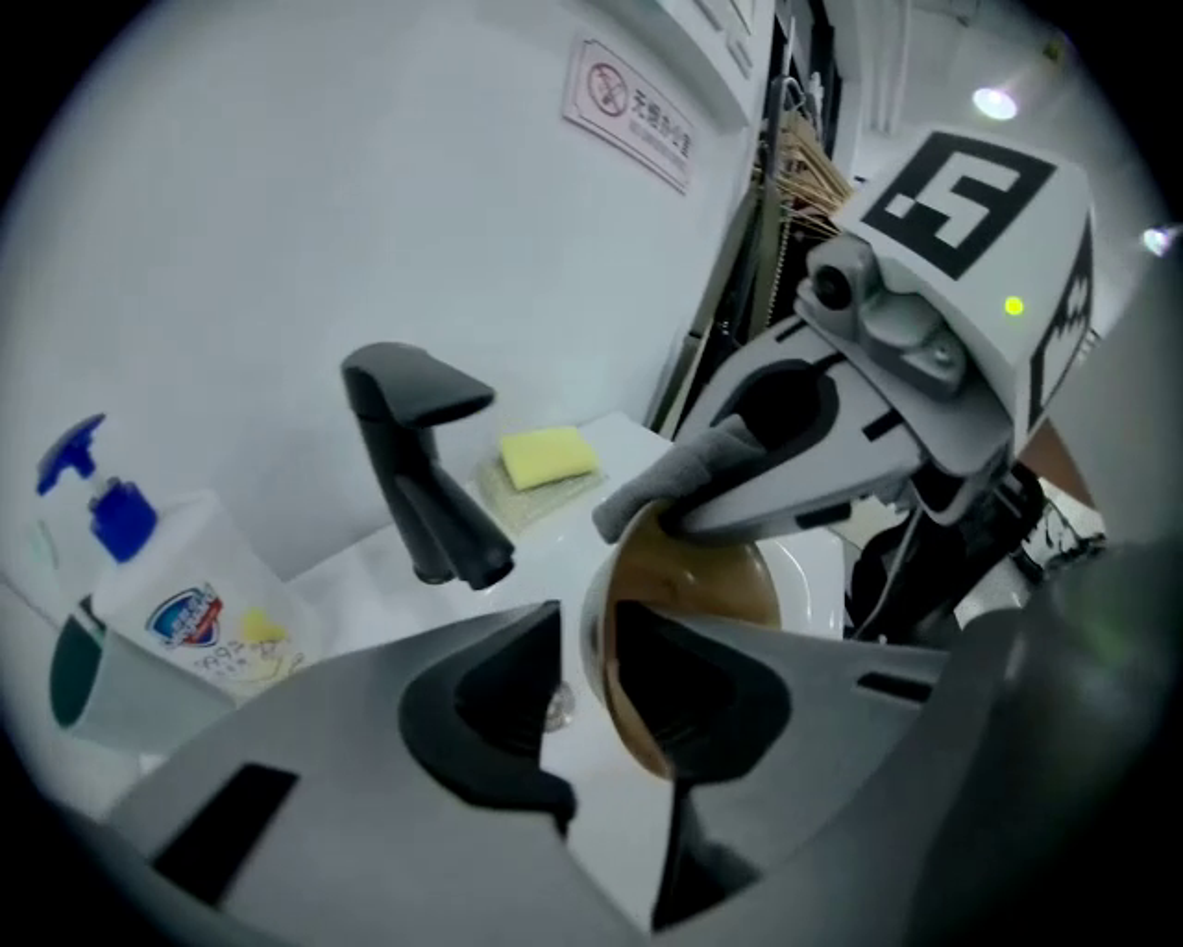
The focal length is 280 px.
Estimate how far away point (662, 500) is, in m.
0.110
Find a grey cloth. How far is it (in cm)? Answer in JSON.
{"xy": [725, 444], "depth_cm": 10.4}
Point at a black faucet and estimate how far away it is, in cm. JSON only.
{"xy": [403, 393], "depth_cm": 7.2}
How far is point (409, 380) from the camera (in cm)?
7.9
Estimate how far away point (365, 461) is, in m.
0.203
